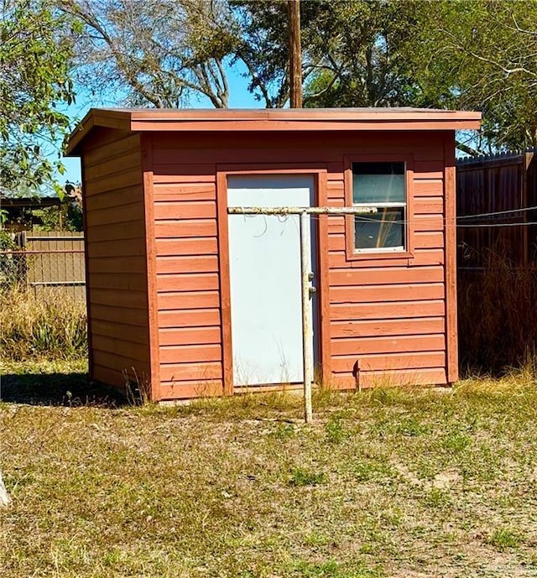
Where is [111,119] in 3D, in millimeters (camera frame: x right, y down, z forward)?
(-1641, -1768, 8898)

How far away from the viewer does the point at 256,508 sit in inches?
214

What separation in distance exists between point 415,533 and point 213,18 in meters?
25.8

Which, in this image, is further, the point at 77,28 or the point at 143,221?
the point at 143,221

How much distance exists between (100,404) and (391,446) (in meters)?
3.50

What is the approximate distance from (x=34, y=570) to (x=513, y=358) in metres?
7.30

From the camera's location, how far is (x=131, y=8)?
27469 mm

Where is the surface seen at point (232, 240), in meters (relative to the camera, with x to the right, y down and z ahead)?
(-0.38, -0.51, 8.94)

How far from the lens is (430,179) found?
30.5 feet

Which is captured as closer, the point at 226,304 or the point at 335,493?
the point at 335,493

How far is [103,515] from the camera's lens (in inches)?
209

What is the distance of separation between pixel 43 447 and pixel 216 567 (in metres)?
3.08

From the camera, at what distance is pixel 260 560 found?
455 centimetres

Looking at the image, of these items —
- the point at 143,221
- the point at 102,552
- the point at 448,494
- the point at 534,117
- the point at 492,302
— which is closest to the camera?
the point at 102,552

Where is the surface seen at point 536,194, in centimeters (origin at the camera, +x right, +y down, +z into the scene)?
(343, -121, 1093)

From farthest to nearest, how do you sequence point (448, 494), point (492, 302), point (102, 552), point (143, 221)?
point (492, 302) → point (143, 221) → point (448, 494) → point (102, 552)

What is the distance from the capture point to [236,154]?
8844mm

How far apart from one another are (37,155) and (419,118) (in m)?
4.68

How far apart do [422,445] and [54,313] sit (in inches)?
301

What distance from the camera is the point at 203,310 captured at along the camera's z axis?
8844 mm

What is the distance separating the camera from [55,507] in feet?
17.9

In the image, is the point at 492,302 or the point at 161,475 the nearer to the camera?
the point at 161,475

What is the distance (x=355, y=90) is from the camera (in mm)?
29391
